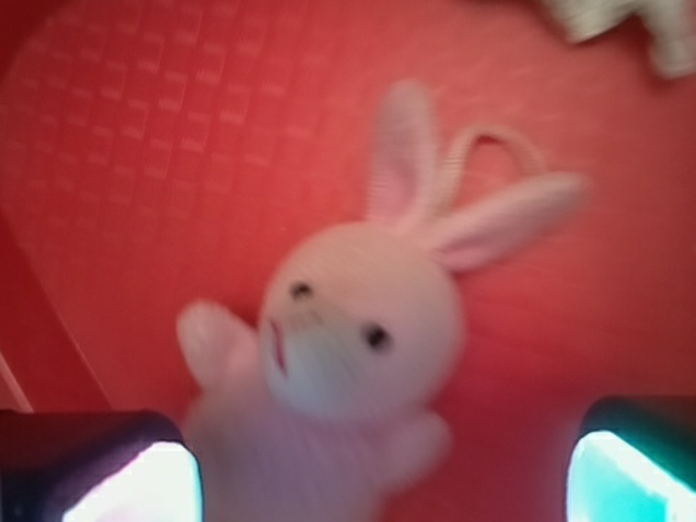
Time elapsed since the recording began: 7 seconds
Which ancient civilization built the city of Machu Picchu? The Inca civilization
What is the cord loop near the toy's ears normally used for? Hanging or attaching the toy
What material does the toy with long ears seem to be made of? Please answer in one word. Fabric
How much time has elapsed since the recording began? 7 seconds have elapsed since the recording began.
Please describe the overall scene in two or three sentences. A pale pink plush rabbit with a loop of cord near its ears lies on a red surface, part of which has a woven-looking texture. Part of a pale object is visible in the upper right corner. Two dark gripper fingers with bright, bluish-white areas appear at the lower corners, and the image is somewhat blurred.
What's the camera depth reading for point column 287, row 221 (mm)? 112
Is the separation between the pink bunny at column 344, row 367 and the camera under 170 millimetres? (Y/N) Y
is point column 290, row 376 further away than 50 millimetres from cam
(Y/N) Y
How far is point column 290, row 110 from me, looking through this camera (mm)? 110
